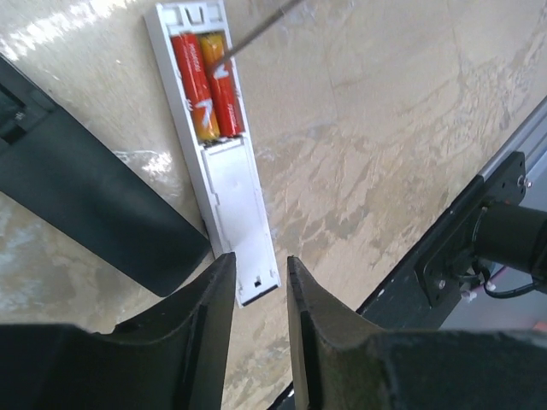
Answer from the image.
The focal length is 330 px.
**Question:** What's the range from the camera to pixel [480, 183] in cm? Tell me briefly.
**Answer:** Somewhere near 35.5 cm.

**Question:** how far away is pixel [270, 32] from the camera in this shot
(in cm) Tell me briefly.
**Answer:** That's 17.9 cm.

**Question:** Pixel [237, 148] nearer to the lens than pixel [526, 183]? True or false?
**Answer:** true

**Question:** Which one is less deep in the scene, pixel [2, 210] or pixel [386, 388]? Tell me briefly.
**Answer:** Pretty sure it's pixel [386, 388].

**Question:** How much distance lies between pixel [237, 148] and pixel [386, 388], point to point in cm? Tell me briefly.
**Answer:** Just about 14.0 cm.

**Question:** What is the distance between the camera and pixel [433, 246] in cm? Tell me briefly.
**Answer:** Roughly 32.5 cm.

